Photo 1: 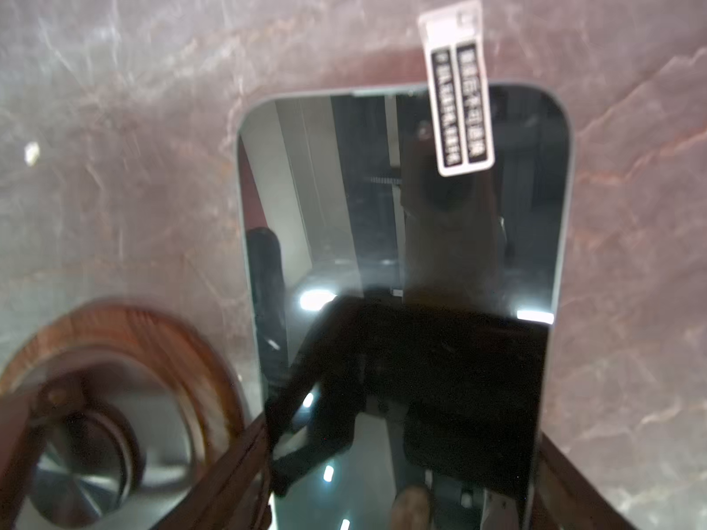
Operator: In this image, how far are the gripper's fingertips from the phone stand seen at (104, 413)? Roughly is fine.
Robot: Approximately 96mm.
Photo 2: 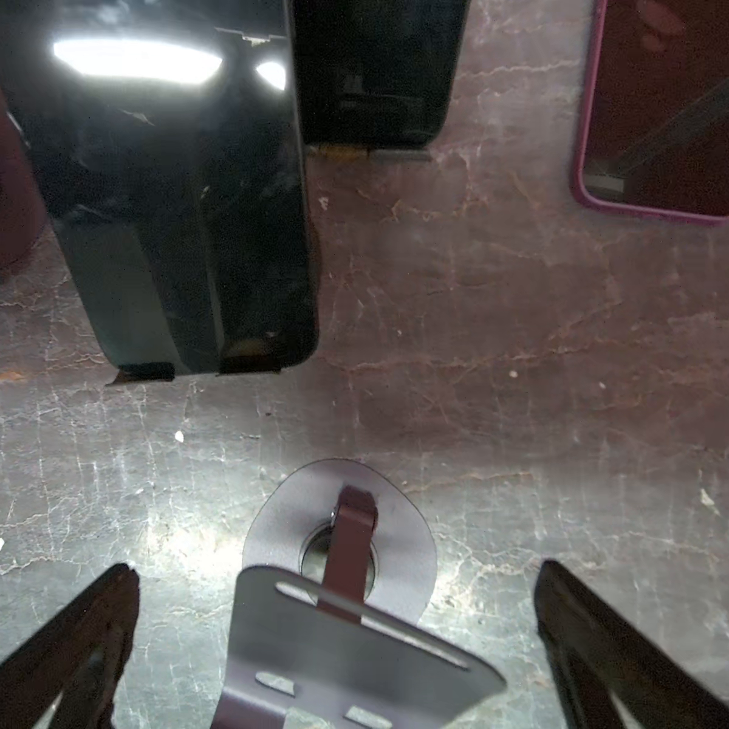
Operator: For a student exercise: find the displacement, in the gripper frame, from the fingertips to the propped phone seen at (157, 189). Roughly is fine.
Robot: Roughly 43mm left, 75mm up and 53mm forward.
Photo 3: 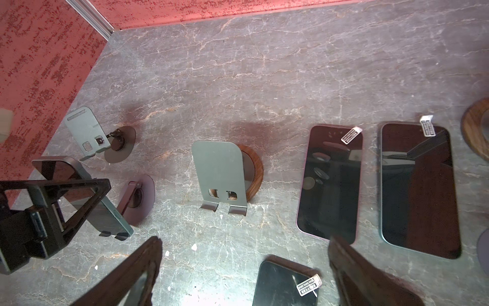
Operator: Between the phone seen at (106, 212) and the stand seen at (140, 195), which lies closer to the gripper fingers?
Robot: The answer is the phone.
